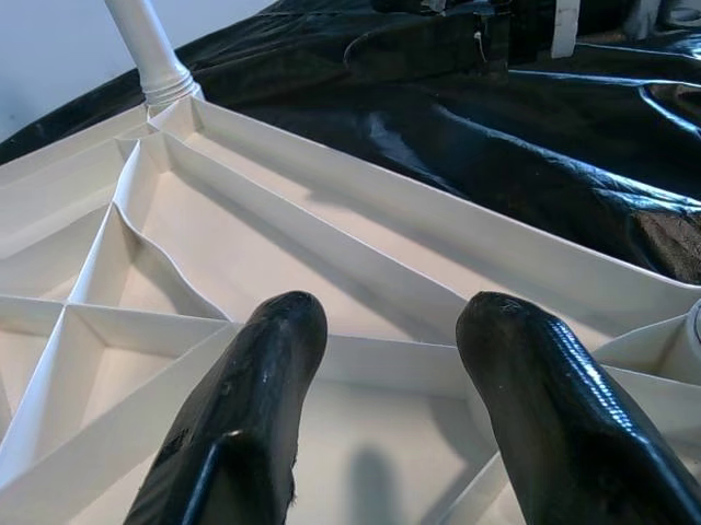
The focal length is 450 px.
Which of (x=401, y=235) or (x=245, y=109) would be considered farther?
(x=245, y=109)

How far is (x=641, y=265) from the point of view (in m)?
0.19

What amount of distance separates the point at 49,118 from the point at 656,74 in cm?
64.6

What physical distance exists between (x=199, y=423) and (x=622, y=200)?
233 mm

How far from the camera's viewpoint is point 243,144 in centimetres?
34.5

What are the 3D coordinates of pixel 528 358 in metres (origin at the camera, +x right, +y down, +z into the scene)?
(0.029, 0.015, 0.071)

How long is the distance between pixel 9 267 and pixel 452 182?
26.8 cm

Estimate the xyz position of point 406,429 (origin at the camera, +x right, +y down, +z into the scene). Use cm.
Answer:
(2.0, 6.0, 16.0)

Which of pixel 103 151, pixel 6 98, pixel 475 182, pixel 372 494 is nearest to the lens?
pixel 372 494

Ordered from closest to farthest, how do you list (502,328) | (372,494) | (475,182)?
(502,328)
(372,494)
(475,182)

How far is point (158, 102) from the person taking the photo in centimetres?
39.8

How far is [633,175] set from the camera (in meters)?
0.24

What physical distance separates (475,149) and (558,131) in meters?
0.06

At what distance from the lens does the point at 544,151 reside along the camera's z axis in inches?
10.66

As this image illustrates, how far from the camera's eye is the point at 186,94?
0.40 metres

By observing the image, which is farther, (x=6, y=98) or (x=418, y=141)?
(x=6, y=98)

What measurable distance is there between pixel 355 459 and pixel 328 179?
0.591 ft

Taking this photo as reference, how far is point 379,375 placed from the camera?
0.17 m

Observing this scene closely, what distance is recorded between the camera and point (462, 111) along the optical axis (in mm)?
334

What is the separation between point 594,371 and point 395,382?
0.11m

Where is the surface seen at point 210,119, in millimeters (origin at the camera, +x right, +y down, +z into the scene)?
(-119, -125, 373)

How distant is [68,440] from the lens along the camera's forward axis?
0.520ft
